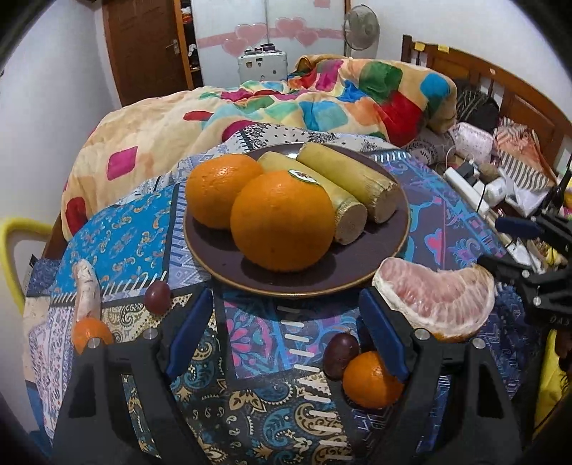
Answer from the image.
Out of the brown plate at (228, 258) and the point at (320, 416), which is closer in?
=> It looks like the point at (320, 416) is nearer.
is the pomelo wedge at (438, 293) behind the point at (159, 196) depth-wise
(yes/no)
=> No.
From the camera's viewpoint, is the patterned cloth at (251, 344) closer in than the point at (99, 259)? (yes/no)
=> Yes.
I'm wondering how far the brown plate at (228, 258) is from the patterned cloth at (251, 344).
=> Estimated: 62 millimeters.
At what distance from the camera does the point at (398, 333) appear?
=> 71 millimeters from the camera.
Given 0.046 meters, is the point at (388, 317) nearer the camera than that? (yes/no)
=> No.
